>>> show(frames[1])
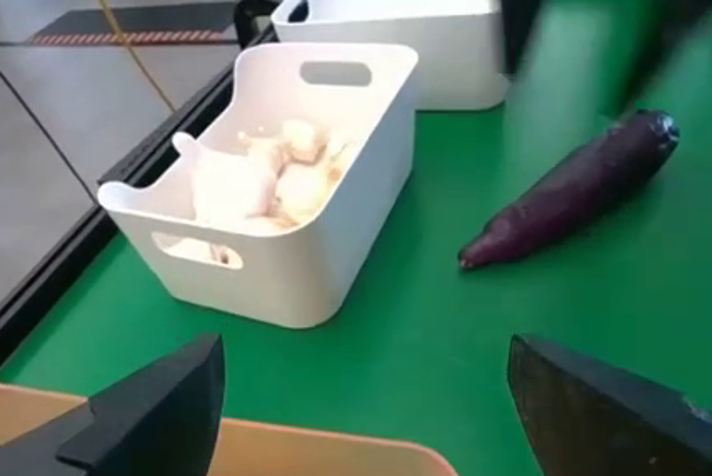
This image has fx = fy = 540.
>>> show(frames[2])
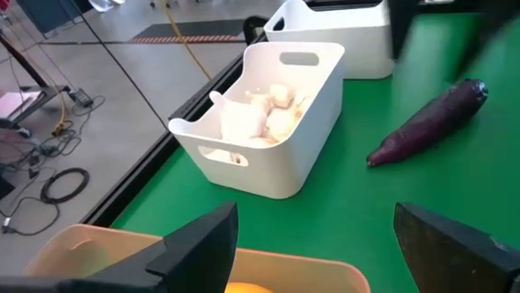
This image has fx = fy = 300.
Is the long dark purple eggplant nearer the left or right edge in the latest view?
Right.

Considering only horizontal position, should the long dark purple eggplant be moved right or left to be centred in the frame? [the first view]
Left.

